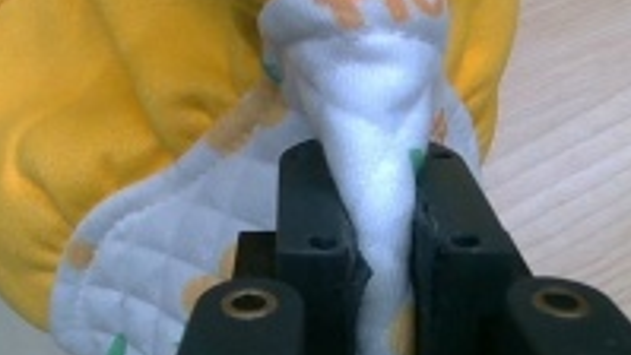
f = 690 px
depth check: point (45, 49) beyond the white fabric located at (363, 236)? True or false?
True

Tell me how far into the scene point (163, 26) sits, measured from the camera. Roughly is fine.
13 cm

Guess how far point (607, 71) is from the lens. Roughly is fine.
31 cm

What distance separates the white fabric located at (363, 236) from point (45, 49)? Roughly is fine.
11 cm

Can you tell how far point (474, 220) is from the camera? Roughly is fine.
8 cm

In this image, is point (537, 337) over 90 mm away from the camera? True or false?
False

